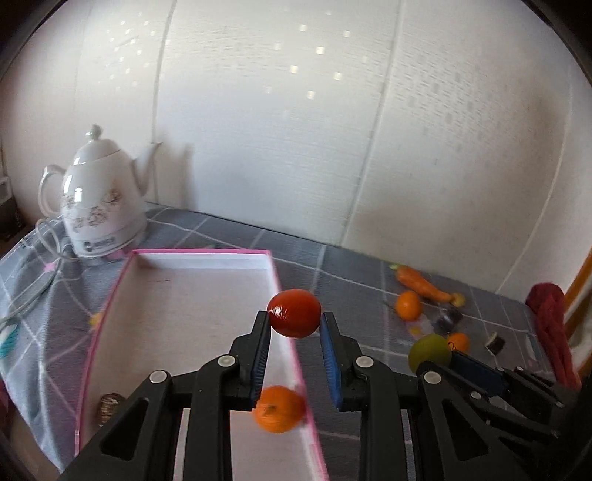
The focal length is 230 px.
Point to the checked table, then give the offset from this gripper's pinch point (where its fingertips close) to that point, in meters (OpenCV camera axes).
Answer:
(351,274), offset (0.087, -0.010, 0.206)

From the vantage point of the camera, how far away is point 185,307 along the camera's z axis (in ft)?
0.767

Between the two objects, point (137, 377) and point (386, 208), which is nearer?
point (137, 377)

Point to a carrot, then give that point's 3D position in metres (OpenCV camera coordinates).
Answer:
(421, 283), at (0.199, 0.039, 0.313)

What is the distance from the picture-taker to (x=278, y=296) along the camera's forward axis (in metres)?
0.128

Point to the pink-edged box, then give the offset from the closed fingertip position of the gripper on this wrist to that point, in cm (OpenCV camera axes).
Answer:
(272, 277), offset (-2.5, -1.2, 13.6)

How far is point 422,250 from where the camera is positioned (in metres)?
0.363

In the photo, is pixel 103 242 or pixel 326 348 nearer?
pixel 326 348

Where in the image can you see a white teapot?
(100, 200)

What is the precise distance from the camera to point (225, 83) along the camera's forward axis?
271 millimetres

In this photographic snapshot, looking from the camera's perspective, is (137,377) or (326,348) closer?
(326,348)

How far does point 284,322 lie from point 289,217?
0.286 m

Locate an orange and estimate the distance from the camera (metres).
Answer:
(279, 409), 0.136 metres

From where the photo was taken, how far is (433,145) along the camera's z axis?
0.263 meters

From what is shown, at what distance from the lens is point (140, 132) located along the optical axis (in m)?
0.335

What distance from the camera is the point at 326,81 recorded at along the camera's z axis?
250 millimetres

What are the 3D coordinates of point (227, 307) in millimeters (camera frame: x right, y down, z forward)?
(-75, 56, 247)

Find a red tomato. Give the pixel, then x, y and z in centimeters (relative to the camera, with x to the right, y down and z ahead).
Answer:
[294,313], at (0.0, 3.0, 12.0)

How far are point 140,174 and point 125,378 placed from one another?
0.277 metres

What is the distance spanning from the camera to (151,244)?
0.310 m

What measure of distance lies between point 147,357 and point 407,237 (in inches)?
16.13

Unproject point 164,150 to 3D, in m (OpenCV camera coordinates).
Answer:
(-0.251, -0.209, 0.354)

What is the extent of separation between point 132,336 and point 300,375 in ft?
0.582
